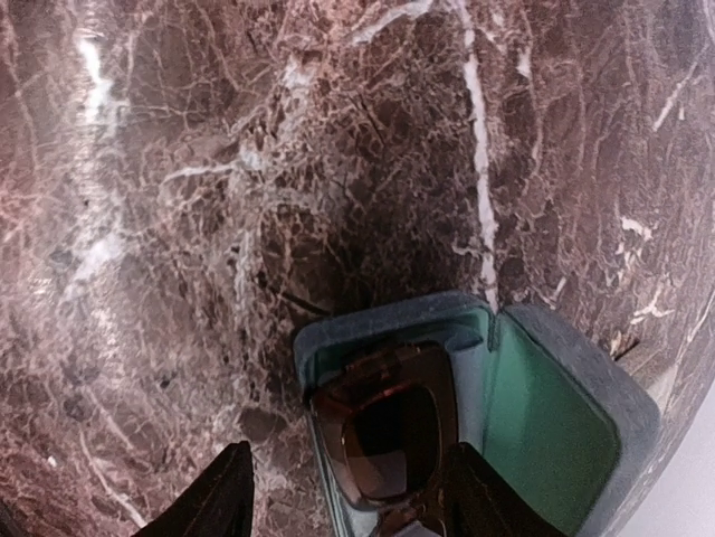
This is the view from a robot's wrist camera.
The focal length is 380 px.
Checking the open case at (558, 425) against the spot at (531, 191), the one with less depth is the open case at (558, 425).
